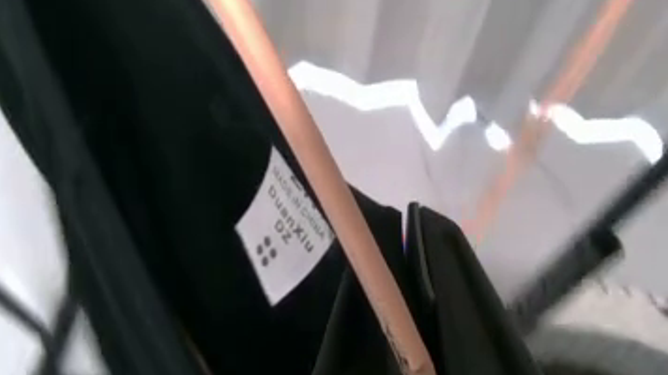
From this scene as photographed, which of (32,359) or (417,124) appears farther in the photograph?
(417,124)

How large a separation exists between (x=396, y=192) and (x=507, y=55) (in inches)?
14.46

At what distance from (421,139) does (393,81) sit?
0.486 ft

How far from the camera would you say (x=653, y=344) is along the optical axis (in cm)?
87.8

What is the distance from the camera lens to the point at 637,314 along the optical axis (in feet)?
2.701

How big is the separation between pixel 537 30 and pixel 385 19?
301 mm

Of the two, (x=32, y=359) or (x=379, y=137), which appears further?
(x=379, y=137)

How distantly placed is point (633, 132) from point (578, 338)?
71.7 cm

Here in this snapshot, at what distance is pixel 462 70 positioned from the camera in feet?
4.387

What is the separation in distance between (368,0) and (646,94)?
638mm

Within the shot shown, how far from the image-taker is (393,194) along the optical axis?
4.426 feet

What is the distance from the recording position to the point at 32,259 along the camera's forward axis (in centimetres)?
120.1

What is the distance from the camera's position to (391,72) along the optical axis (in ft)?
4.612

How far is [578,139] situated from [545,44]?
1.080 ft

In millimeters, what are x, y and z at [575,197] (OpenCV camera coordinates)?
(560, 23, 1401)

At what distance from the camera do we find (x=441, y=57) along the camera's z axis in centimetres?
131.3

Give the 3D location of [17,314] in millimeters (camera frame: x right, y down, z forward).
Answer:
(-496, 199, 956)

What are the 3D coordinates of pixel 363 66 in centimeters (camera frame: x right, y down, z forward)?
(6.7, -27.0, 139.7)

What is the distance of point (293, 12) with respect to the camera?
1.281 metres

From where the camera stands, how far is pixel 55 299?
1.168 meters
